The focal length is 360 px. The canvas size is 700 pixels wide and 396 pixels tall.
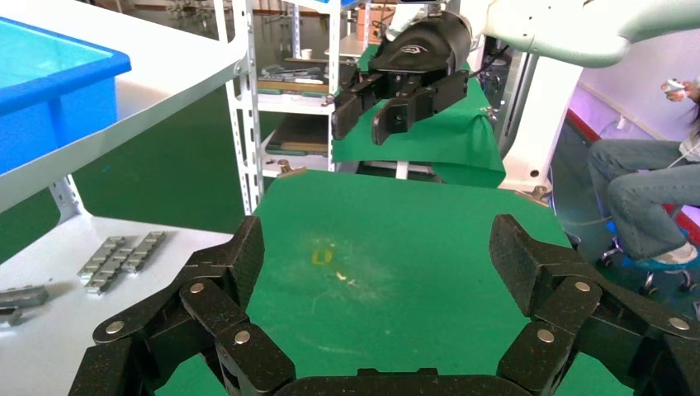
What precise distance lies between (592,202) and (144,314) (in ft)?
8.687

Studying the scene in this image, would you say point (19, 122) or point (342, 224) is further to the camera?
point (342, 224)

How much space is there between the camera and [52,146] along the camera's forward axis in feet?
0.967

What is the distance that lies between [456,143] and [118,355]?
54.22 inches

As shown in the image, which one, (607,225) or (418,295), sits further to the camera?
(607,225)

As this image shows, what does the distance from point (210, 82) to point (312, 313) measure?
344 millimetres

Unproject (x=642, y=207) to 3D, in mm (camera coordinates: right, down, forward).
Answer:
(1123, 19, 1370)

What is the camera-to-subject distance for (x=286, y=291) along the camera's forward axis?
521 millimetres

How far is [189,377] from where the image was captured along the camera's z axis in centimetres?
39.9

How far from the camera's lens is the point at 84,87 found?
1.012ft

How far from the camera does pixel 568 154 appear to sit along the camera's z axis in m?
2.802

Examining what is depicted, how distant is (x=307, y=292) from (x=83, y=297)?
405 mm

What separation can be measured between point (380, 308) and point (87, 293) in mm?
512

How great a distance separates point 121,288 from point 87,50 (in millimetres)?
452

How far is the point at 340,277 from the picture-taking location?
0.552m

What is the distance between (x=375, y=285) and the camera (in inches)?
21.31

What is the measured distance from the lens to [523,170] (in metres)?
1.818

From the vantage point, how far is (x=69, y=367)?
0.507 metres

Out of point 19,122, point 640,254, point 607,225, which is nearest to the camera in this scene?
point 19,122

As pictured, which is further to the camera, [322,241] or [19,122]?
[322,241]

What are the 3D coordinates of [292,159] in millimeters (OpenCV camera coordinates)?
(-286, -210, 1766)

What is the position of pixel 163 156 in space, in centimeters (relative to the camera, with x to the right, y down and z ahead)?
(-124.6, -30.6, 237.1)

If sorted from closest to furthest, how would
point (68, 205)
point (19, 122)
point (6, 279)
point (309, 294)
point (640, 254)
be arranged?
1. point (19, 122)
2. point (309, 294)
3. point (6, 279)
4. point (68, 205)
5. point (640, 254)
